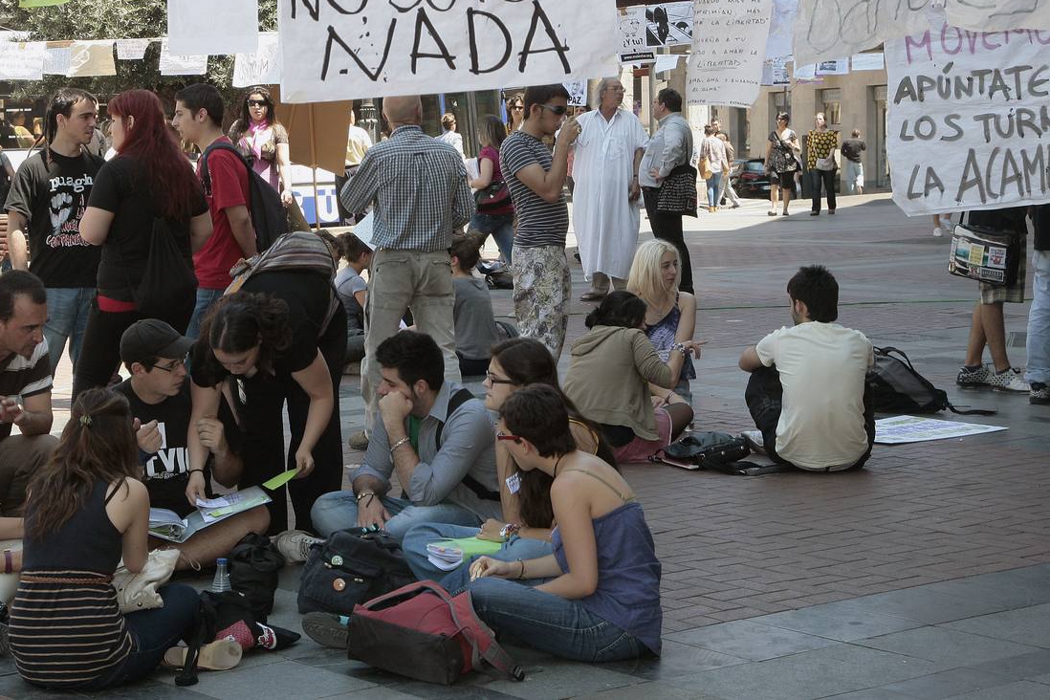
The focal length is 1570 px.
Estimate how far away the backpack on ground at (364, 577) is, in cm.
524.6
